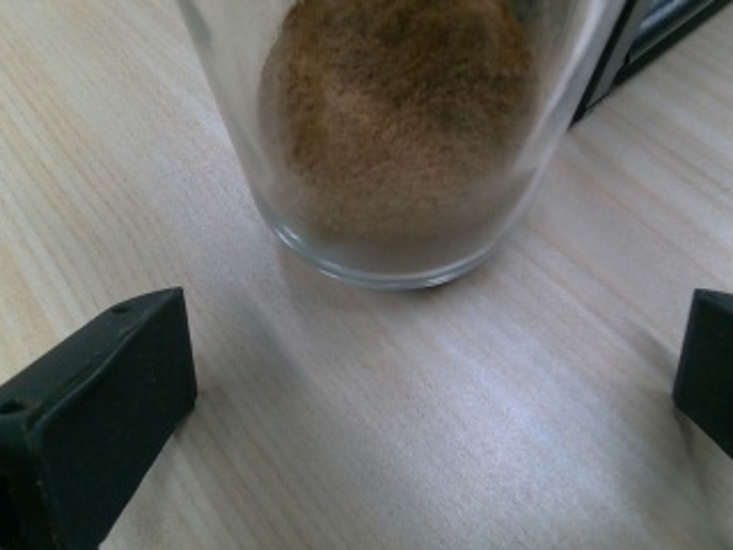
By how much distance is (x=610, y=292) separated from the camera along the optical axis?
138 mm

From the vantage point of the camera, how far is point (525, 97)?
0.276ft

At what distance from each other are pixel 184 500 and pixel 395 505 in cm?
5.0

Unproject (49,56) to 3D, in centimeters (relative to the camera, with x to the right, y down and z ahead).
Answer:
(-11.9, -8.3, 19.2)

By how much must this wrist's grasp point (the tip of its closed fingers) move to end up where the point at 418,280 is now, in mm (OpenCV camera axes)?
(0, -5, 19)

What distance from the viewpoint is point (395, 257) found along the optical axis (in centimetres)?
12.1

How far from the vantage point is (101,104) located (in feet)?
0.588

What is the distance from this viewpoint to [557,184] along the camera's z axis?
15.6 cm

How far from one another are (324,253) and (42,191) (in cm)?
10.2

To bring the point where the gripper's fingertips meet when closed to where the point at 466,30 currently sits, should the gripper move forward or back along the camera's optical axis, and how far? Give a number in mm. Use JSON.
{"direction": "back", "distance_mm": 41}

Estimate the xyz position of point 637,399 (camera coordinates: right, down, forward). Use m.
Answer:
(0.070, 0.032, 0.124)

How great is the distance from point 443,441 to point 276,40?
9.6 centimetres

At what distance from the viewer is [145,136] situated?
172mm

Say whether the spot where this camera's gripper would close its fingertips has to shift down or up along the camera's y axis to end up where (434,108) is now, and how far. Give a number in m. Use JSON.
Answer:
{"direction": "up", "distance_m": 0.034}

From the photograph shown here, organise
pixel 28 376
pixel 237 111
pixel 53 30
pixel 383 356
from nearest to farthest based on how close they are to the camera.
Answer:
pixel 28 376 < pixel 237 111 < pixel 383 356 < pixel 53 30

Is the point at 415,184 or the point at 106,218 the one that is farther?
the point at 106,218

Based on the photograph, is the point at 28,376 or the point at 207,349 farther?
the point at 207,349

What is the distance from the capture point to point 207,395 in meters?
0.131

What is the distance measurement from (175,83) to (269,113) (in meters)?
0.113

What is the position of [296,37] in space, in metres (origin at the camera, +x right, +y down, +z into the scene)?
(-0.010, -0.036, 0.075)

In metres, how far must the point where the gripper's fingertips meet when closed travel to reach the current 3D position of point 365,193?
0.029

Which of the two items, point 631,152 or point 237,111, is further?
point 631,152

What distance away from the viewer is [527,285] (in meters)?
0.141

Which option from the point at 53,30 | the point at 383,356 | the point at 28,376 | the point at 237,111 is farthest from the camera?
the point at 53,30

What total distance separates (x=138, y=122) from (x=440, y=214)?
0.123 meters

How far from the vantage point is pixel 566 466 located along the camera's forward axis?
11.8 centimetres

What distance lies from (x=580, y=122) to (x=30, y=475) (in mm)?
173
